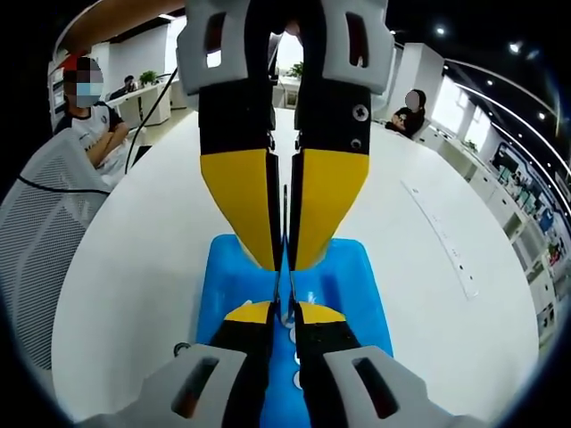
Tell me whether point 338,301 is closer to the camera than point 404,214. Write 1 for yes and 0 for no.
1
Range to point 266,350?
Around 6.4cm
What's the additional depth of point 150,159 compared with point 178,338?
Around 18.0cm
Given 8cm, is point 128,242 nearer the camera than that? Write 1 for yes and 0 for no.
0
At what distance from the camera does point 432,287 appear?
Around 18.3cm
how far apart point 338,301 and point 128,242
Around 24.5cm
